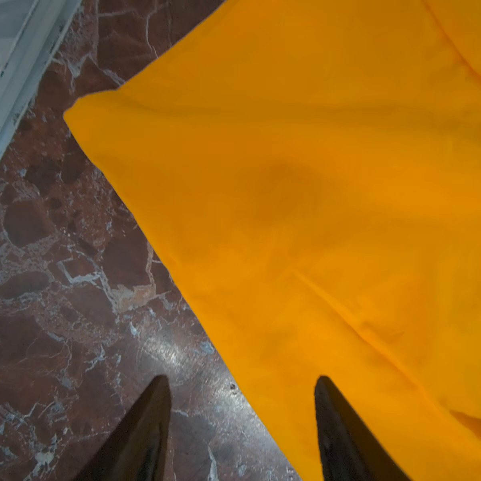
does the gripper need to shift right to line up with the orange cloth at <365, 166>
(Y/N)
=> Y.
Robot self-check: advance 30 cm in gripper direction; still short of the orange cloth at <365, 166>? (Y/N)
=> N.
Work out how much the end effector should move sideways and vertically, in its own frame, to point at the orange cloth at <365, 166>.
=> 8.5 cm to the right, then 4.7 cm up.
